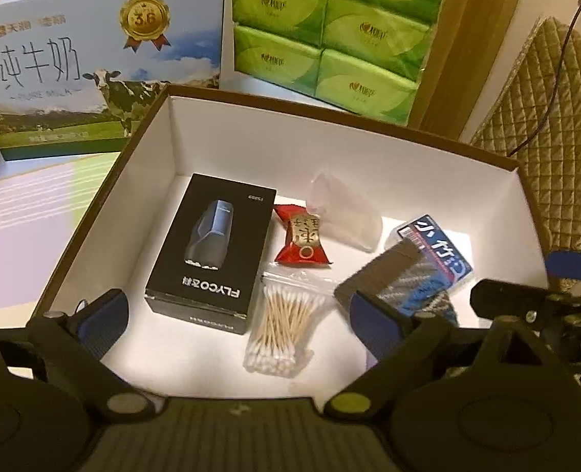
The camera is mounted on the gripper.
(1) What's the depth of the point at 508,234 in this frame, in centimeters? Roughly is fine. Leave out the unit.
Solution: 32
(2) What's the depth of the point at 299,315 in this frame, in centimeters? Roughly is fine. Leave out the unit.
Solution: 31
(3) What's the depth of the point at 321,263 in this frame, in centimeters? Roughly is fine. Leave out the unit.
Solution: 35
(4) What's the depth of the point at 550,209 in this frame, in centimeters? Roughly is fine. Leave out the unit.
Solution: 67
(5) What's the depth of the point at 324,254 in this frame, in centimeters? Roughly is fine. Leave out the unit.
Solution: 35
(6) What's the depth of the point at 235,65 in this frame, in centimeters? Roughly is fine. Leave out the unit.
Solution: 52
